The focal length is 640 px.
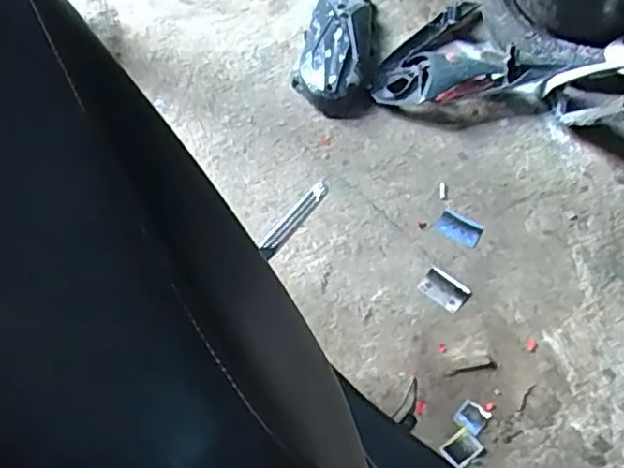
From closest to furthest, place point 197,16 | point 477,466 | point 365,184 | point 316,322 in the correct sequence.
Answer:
point 477,466 < point 316,322 < point 365,184 < point 197,16

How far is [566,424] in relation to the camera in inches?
43.47

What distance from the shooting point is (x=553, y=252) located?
1288 millimetres

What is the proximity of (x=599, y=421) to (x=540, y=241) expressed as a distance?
365mm

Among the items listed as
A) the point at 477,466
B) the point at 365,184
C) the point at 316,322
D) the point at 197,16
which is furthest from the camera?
the point at 197,16

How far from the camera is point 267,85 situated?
5.000ft

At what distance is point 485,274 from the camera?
4.134ft

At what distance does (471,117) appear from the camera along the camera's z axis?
1.488m

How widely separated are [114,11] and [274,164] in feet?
2.020

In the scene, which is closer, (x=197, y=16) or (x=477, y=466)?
(x=477, y=466)

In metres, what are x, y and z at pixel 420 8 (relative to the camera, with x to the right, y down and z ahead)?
(0.287, -0.597, 1.703)

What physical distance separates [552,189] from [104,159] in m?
1.110

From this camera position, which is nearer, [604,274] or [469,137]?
[604,274]

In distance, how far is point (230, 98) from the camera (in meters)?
1.495

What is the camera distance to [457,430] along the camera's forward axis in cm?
109.5

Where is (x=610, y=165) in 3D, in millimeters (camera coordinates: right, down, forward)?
(644, -149, 1392)

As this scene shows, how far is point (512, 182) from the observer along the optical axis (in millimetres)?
1376

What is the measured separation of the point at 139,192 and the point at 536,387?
2.897 feet

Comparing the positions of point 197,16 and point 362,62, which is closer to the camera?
point 362,62

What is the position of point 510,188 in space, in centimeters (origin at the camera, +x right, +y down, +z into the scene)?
(42.1, -9.7, 136.7)

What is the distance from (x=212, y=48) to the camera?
5.160 ft

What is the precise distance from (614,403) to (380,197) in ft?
1.893

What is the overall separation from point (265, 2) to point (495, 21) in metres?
0.590
